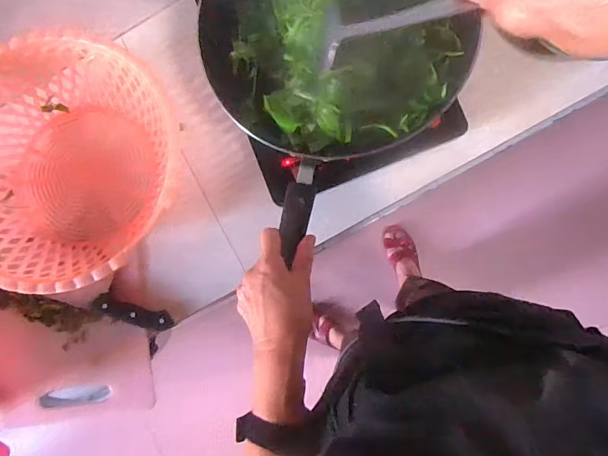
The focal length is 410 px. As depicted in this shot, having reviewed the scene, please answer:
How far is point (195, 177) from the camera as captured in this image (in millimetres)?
623

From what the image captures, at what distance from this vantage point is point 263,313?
0.41 metres

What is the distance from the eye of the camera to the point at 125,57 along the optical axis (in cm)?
52.3

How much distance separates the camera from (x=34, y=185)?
0.62m

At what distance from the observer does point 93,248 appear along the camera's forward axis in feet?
1.96

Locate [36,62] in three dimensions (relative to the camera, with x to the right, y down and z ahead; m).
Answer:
(-0.375, -0.233, 0.561)

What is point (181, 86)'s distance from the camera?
2.092 feet

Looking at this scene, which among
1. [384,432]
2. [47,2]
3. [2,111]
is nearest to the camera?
[384,432]

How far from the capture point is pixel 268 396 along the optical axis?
37.3cm

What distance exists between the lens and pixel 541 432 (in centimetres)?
22.2

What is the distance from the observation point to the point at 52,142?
2.049ft

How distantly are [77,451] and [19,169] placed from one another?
1.32m

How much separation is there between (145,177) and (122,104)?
11.3 cm

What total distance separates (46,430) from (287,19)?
1.61 metres

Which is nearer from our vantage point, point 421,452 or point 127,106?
point 421,452

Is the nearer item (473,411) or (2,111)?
(473,411)

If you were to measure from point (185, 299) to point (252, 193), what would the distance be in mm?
192

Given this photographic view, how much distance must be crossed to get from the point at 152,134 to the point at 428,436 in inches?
21.11

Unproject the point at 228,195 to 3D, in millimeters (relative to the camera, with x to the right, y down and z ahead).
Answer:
(-118, -50, 635)

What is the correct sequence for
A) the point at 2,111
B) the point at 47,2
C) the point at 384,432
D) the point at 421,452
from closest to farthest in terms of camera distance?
the point at 421,452 → the point at 384,432 → the point at 47,2 → the point at 2,111

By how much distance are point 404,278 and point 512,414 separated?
1.01 metres

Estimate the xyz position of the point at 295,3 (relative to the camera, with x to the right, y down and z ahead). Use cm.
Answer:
(-1.1, -26.8, 49.4)

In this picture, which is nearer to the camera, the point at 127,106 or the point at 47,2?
the point at 47,2
